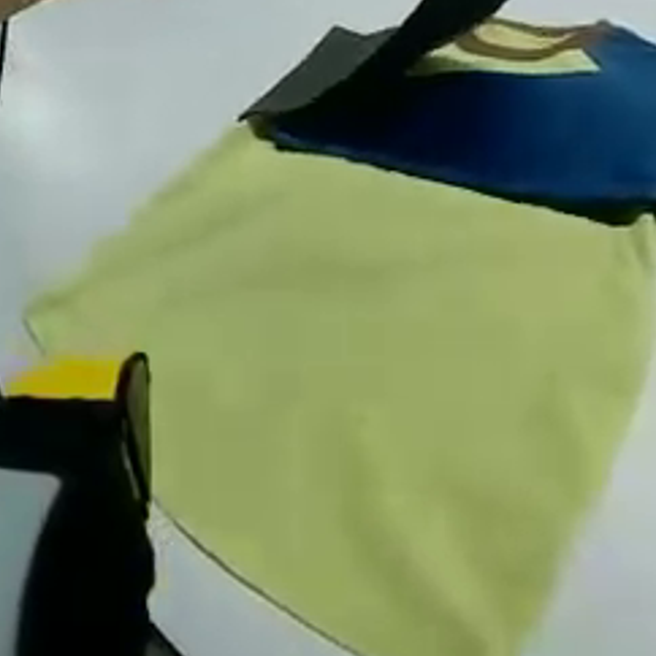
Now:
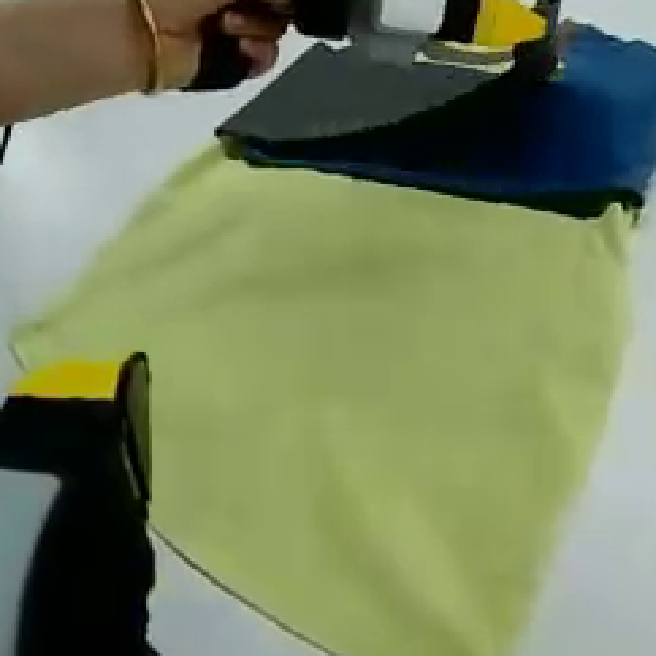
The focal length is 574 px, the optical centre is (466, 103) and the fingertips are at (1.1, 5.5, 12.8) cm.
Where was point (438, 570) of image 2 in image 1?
[452, 565]
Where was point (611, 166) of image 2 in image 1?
[642, 175]
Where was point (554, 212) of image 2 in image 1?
[584, 218]
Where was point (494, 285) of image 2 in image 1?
[518, 286]
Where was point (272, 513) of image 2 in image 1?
[286, 504]
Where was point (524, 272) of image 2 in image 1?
[550, 275]
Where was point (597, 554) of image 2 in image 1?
[610, 558]
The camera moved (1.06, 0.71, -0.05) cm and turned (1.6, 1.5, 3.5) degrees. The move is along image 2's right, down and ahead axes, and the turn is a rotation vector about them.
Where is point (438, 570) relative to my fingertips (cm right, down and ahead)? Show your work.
Same point in image 1: (452, 565)
Lens distortion: too large to triangulate
Estimated depth ≈ 14.7 cm
Right of the camera ≈ -0.9 cm
Down from the camera ≈ 15.9 cm
Offset = (right, down, depth) − fingertips = (-0.9, 15.9, 14.7) − (1.1, 5.5, 12.8) = (-2.0, 10.4, 1.9) cm
Between the fingers? no
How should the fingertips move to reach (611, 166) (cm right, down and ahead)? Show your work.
Same point in image 1: (642, 175)
Lens distortion: too large to triangulate
Estimated depth ≈ 29.9 cm
Right of the camera ≈ 7.8 cm
Down from the camera ≈ 3.4 cm
Offset = (right, down, depth) − fingertips = (7.8, 3.4, 29.9) − (1.1, 5.5, 12.8) = (6.7, -2.1, 17.1) cm
Between the fingers? no
